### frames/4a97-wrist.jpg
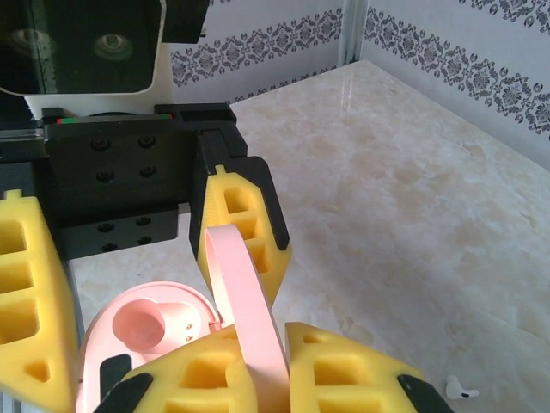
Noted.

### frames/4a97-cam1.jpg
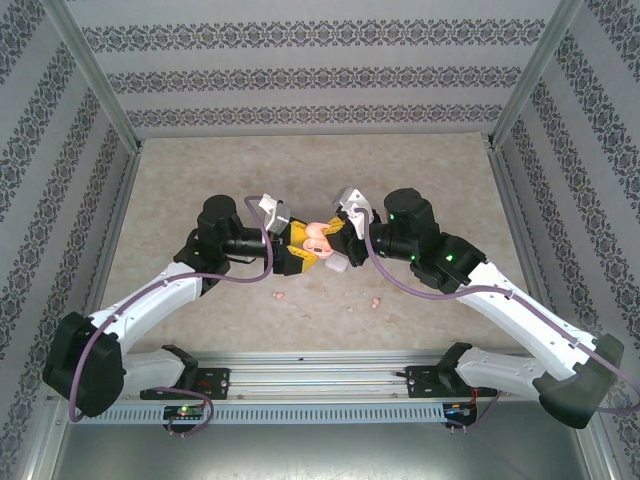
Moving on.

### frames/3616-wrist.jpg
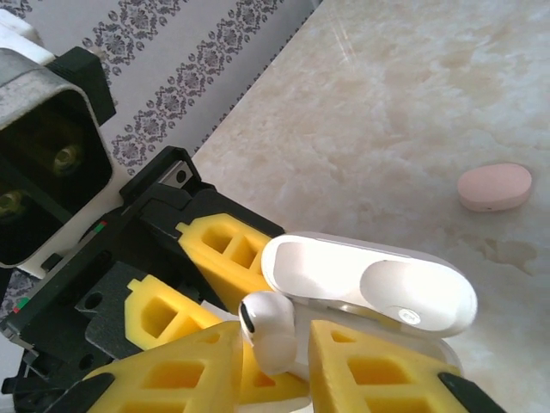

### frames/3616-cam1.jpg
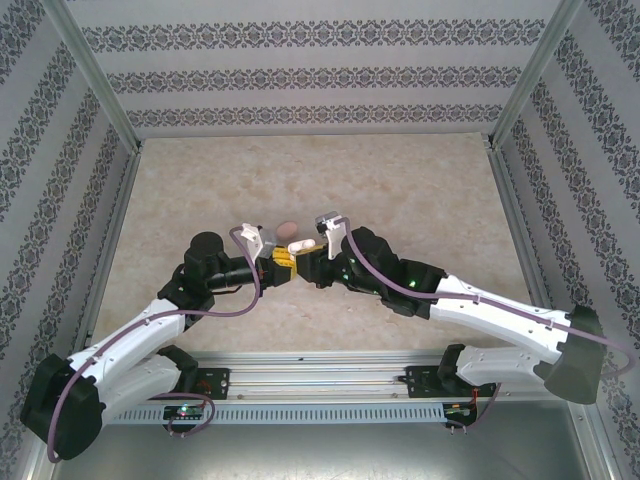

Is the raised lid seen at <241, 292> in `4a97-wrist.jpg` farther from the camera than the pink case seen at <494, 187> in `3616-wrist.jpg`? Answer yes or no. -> no
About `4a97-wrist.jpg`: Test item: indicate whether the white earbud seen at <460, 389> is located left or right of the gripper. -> right
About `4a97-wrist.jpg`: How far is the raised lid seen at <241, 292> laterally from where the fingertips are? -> left 8 mm
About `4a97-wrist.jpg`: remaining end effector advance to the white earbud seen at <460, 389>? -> 151 mm
